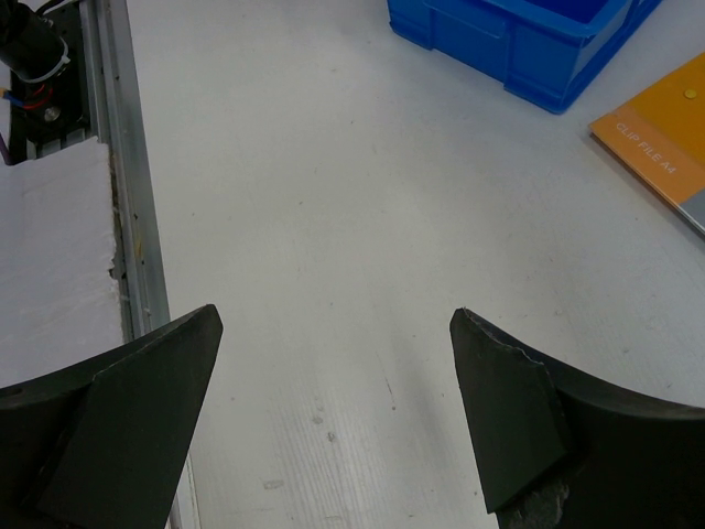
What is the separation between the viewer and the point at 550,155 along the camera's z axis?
1.114 feet

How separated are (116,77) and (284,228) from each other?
32.5cm

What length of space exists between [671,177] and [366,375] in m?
0.256

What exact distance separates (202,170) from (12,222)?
20.8cm

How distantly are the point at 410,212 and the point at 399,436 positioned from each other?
6.69 inches

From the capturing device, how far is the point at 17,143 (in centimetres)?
47.5

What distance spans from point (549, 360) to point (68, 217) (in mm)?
460

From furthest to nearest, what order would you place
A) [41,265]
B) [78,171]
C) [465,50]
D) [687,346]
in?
[78,171], [41,265], [465,50], [687,346]

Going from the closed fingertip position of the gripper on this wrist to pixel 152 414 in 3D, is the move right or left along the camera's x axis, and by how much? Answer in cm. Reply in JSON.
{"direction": "left", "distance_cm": 4.1}

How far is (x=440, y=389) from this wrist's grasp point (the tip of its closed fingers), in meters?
0.174

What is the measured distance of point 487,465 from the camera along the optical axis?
113mm

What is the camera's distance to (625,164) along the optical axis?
32.4 centimetres

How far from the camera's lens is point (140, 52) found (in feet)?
1.587

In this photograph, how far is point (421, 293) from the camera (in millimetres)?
323

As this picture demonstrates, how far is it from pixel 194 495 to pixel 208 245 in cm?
19.7

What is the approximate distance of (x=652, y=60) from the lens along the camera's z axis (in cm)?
34.9

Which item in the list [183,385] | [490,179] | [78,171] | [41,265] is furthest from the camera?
[78,171]

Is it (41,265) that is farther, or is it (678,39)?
(41,265)

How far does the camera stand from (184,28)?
0.483 metres

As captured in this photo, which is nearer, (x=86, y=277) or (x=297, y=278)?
(x=297, y=278)

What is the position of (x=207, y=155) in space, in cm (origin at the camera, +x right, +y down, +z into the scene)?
(-13.9, -11.0, 41.1)

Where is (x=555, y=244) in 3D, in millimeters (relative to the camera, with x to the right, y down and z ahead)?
(149, -20, 315)

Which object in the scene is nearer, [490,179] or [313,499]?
[313,499]

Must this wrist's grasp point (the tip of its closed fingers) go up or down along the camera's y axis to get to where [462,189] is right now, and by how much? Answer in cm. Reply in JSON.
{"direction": "up", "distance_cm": 8.2}

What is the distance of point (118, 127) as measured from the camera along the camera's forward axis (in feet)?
1.511

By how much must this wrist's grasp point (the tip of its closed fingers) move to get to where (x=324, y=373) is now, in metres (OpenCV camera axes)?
(-0.015, 0.058, 0.168)

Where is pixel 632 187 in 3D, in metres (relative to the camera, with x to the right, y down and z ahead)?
(0.208, -0.062, 0.317)
